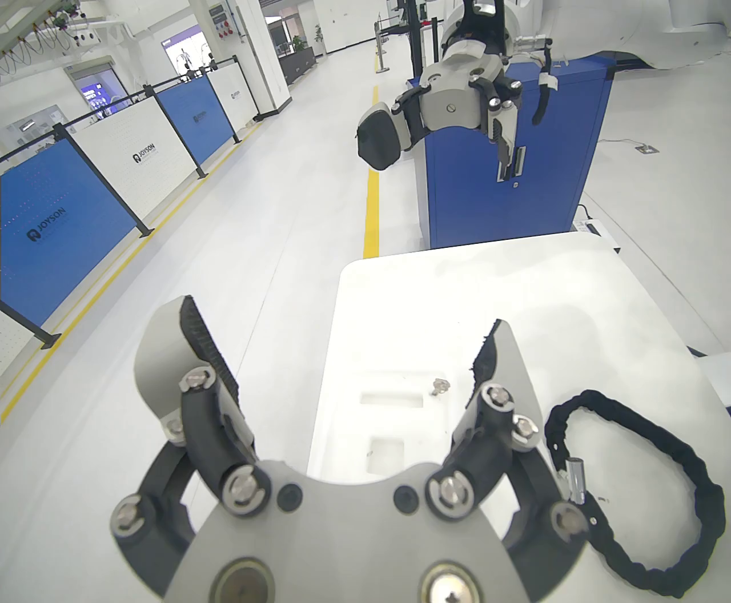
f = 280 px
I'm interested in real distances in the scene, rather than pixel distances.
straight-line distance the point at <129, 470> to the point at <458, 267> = 154.1 centimeters
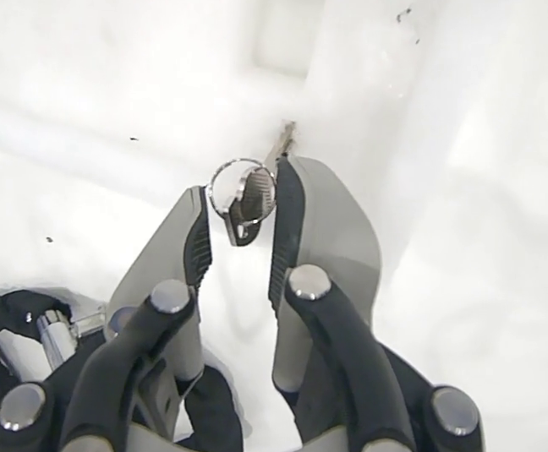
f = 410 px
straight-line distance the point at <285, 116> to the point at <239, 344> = 14.9 centimeters
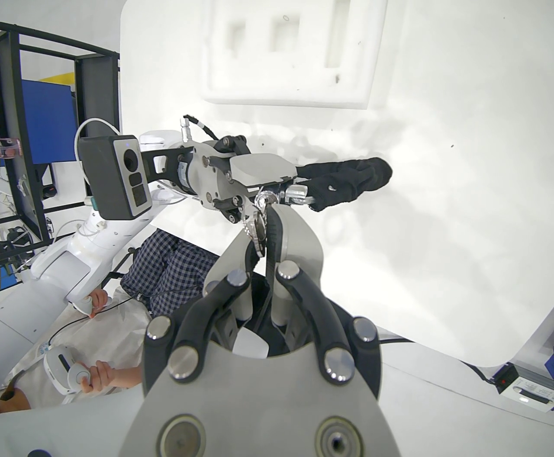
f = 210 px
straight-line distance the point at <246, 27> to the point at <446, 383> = 169.6 centimeters
